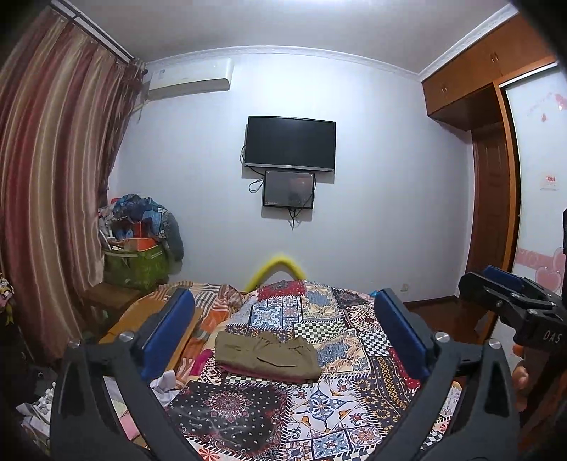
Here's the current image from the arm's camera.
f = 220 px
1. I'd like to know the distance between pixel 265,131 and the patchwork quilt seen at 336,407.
177 centimetres
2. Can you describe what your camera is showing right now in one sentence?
The view shows a bedroom with a folded olive-green garment lying on a colourful patchwork-patterned bed cover, with striped curtains on the left, and a wall-mounted screen and an air conditioner on the far wall.
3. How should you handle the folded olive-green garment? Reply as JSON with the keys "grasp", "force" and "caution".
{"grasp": "pinch several layers of the folded fabric together", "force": "gentle but firm", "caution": "lift slowly so it stays folded and the cloth beneath isn't pulled up"}
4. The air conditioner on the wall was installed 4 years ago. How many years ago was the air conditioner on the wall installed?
It was installed 4 years ago.
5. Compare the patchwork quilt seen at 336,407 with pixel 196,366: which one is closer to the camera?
the patchwork quilt seen at 336,407
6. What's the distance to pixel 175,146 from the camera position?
168 centimetres
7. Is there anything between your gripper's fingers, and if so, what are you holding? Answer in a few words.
Nothing; the gripper is empty.
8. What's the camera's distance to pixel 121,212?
142 centimetres
